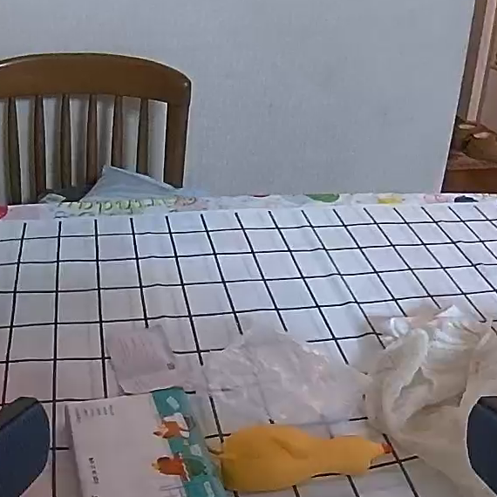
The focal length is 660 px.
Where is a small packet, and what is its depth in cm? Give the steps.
Location: (142, 357)
Edges: (112, 366), (173, 353)
Apparent size = sqrt((173 - 112)^2 + (366 - 353)^2) = 62 px
True size: about 5.0 cm
Distance from the camera = focal length * true size / apparent size = 660 * 5.0 / 62 = 53.2 cm
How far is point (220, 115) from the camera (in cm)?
142.1
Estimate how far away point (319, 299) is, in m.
0.597
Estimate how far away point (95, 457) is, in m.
0.383
